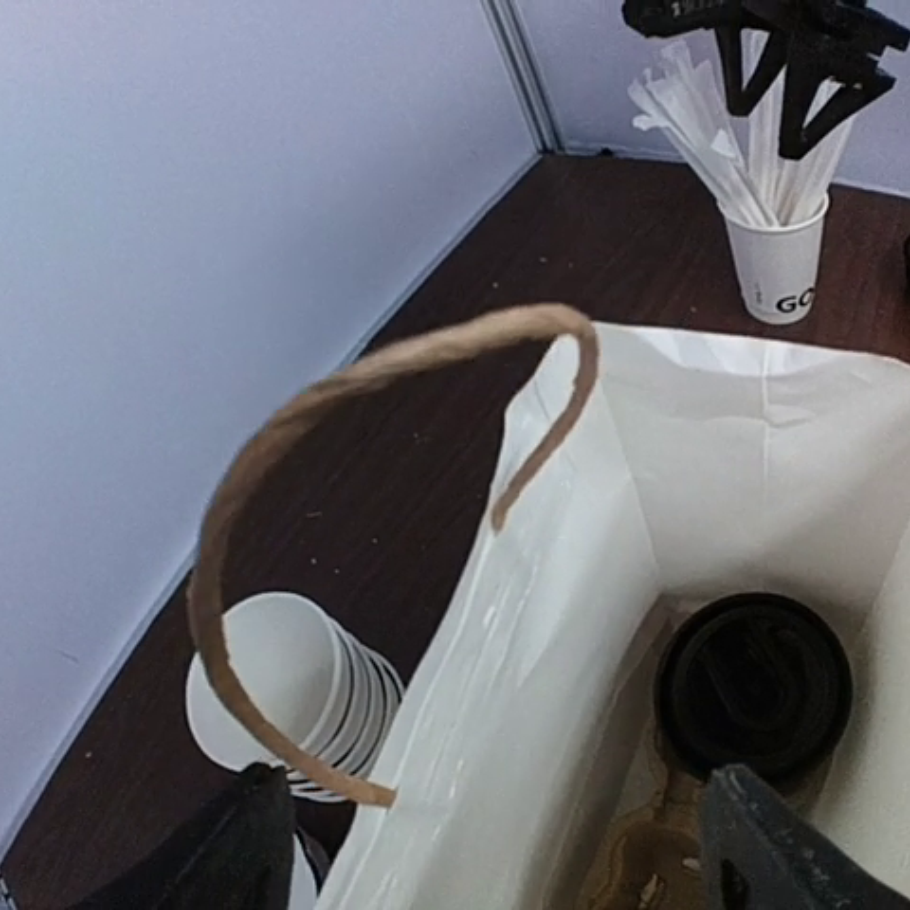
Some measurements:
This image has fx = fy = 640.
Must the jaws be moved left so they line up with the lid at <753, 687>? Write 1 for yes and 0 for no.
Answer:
0
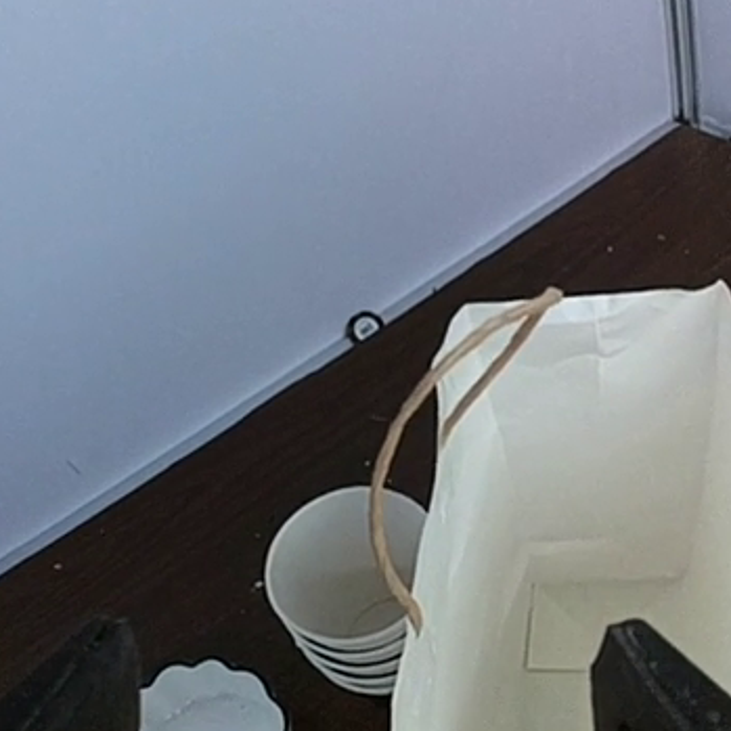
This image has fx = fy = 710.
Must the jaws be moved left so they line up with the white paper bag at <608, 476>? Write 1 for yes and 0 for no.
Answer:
0
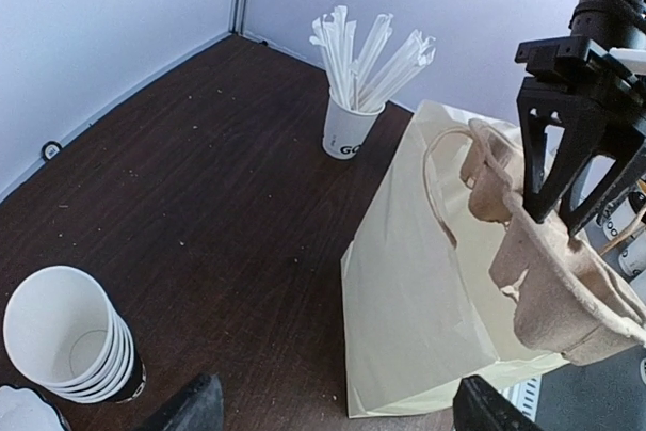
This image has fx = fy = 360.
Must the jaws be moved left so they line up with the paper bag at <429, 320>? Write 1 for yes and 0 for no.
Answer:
0
